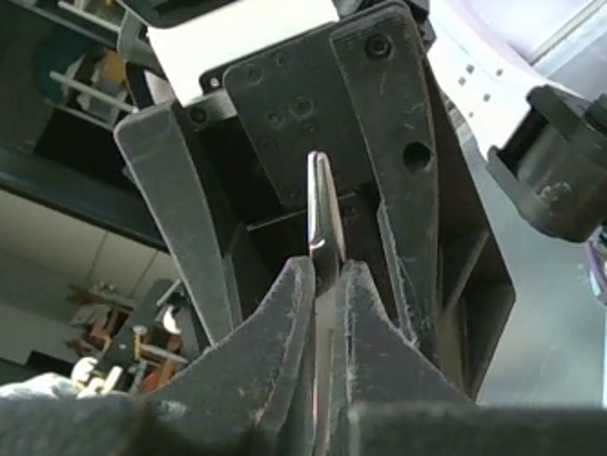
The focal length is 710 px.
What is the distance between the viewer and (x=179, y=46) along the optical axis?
0.225 meters

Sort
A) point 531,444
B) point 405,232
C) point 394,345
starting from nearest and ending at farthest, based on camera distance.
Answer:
point 531,444 < point 394,345 < point 405,232

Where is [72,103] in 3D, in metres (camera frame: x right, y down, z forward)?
(-1.408, -0.768, 4.411)

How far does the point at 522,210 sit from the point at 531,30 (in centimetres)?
41.9

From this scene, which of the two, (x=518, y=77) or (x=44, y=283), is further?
(x=44, y=283)

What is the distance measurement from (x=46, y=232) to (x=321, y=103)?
166.19 inches

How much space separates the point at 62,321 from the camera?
418.4cm

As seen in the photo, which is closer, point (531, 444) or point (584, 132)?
point (531, 444)

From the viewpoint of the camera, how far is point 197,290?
0.680ft

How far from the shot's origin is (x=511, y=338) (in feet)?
2.041

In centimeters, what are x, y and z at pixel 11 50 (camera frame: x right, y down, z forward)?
(-175.2, -107.5, 434.8)

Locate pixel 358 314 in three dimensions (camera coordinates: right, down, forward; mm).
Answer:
(9, 13, 111)

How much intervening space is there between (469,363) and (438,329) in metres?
0.028

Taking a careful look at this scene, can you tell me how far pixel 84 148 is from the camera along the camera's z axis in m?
4.423

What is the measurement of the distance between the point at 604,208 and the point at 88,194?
3.937 meters

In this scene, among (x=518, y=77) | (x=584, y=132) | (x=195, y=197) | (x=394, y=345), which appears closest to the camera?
(x=394, y=345)

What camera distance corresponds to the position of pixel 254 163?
22.9 cm

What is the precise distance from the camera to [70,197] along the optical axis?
4051mm

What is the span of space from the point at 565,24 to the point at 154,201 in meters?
0.651

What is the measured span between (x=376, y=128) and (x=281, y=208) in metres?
0.050

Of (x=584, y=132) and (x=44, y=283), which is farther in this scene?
(x=44, y=283)

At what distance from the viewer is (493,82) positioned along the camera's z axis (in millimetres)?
453

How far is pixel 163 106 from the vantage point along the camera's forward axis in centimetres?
21.2
